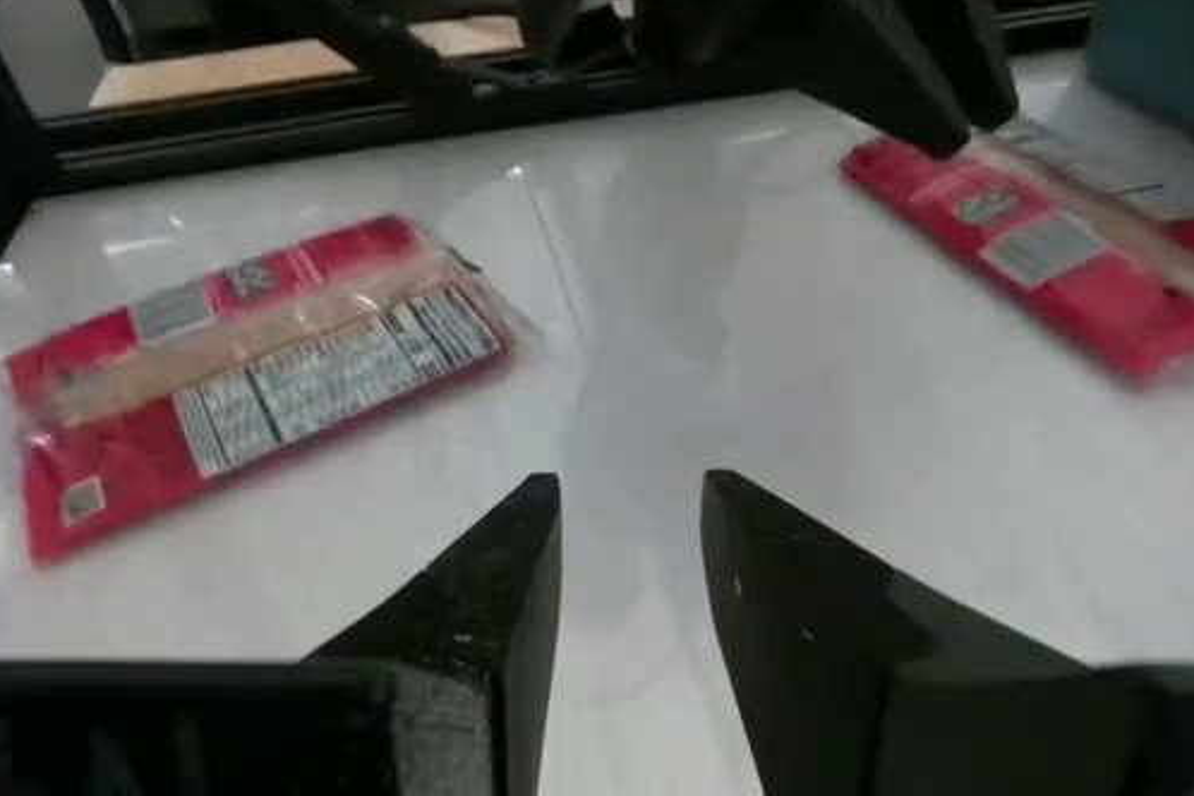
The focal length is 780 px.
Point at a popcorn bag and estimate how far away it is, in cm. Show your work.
Location: (216, 375)
Endpoints: (23, 460), (466, 265)
Size in pixels = √((466 - 23)² + (460 - 265)²) = 484 px
True size ≈ 16.4 cm
Distance from the camera = focal length × true size / size in pixels = 780 × 16.4 / 484 = 26.4 cm
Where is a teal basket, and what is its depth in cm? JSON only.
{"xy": [1185, 61], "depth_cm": 35.1}
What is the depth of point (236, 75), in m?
0.47
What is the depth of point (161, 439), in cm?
24.6
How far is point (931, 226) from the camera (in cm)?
31.6
